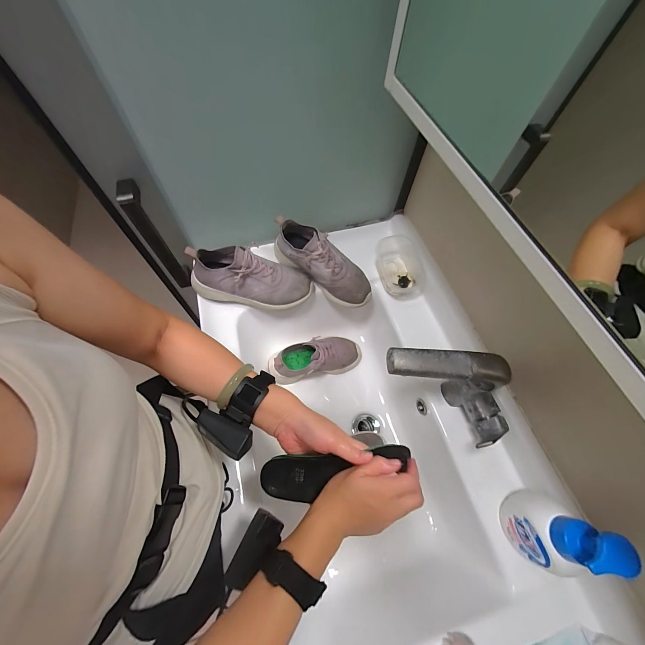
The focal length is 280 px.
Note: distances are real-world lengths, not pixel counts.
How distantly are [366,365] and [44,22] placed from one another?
0.737 m

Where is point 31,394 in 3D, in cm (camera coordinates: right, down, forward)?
(-17.9, 4.4, 17.1)

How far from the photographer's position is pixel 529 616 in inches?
14.47

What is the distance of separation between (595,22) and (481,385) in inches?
23.74

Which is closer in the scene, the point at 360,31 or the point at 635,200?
the point at 360,31

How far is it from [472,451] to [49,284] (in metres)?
0.584

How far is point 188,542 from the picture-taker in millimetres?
296

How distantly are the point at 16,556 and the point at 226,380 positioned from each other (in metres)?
0.216

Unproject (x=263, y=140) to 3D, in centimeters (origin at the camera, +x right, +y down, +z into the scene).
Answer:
(-8.0, -24.6, 37.6)

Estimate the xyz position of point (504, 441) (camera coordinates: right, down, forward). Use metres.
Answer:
(0.299, 0.195, 0.459)

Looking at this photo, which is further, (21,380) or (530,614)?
(530,614)

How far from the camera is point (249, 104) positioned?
30.2 cm

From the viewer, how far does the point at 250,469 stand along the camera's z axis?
426mm

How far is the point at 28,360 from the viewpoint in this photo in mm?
172

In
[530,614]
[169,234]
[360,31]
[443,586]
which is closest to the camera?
[360,31]

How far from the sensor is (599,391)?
40.3 cm

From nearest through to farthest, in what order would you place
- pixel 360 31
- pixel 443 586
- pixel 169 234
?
pixel 360 31 < pixel 443 586 < pixel 169 234

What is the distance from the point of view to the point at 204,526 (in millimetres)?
315

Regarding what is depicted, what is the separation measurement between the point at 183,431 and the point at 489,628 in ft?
1.545

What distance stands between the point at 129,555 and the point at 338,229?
62.3cm

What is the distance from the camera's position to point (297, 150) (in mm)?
388

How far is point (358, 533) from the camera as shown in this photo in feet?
1.075

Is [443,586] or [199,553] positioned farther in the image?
[443,586]
